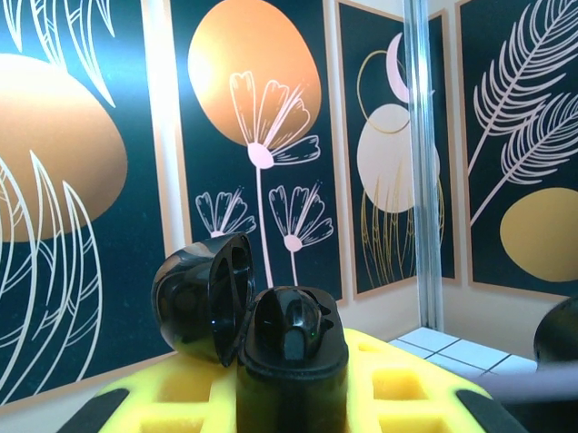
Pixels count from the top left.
How much farther from the viewer is point x=22, y=326 than the black earbud located at x=302, y=324?
=> 37.4 centimetres
Estimate the camera's range to the black charging case located at x=290, y=354.
=> 6.1 centimetres
Looking at this photo, is point x=50, y=351 farther from the camera than point x=310, y=201? Yes or no?
=> no
Can you tell how far point x=499, y=156 is from the camera?
=> 74.5 centimetres
How far away from the viewer does point x=108, y=258 sit?
=> 49.5 centimetres
